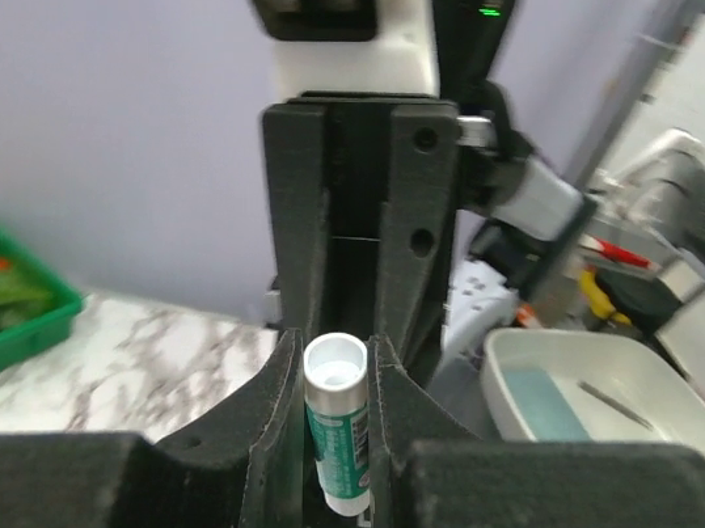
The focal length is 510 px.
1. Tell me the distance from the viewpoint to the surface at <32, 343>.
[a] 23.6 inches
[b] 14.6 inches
a
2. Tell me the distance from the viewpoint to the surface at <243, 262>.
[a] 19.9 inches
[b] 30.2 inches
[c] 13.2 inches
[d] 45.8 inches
b
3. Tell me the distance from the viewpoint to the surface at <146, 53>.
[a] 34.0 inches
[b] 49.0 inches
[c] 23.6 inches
c
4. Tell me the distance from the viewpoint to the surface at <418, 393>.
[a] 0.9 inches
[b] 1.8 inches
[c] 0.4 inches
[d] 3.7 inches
d
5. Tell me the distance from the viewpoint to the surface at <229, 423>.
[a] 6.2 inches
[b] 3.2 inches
b
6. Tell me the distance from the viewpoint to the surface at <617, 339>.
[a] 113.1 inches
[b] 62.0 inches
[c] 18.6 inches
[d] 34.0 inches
d
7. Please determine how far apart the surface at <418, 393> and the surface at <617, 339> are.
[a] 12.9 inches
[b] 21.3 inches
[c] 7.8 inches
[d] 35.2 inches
d
